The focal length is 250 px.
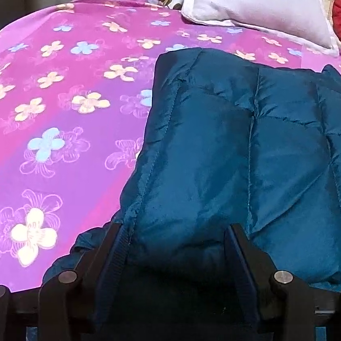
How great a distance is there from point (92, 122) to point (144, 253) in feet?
0.507

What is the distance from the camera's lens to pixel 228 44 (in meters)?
0.381

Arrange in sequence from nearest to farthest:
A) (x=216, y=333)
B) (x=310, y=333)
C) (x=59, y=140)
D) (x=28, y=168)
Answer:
(x=310, y=333)
(x=216, y=333)
(x=28, y=168)
(x=59, y=140)

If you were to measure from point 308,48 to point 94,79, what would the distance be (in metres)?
0.463

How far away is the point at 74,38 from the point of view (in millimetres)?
345

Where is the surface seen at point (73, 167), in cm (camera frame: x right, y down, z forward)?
(-7.8, -0.2, 18.9)

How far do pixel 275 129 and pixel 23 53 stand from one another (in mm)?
389

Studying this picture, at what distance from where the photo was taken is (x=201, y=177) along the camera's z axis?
0.427ft

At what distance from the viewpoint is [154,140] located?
0.461 ft

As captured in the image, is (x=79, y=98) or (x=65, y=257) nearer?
(x=65, y=257)

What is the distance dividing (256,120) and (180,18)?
427 mm

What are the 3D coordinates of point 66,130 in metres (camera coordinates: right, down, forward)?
(-0.097, -0.037, 0.217)

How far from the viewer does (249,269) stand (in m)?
0.080

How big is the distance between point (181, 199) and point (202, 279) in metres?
0.041

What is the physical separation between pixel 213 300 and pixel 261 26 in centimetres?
56.0

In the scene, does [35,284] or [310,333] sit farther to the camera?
[35,284]

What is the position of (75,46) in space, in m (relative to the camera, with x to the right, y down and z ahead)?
(-0.148, -0.191, 0.331)

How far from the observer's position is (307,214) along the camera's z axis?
122mm

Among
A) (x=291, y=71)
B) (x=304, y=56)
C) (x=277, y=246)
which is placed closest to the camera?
(x=277, y=246)

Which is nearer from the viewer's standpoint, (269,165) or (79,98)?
(269,165)

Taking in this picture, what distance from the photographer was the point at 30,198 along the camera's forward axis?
16.6 centimetres

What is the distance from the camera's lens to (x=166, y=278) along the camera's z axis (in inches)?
4.36

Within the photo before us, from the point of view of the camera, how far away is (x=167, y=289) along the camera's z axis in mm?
108
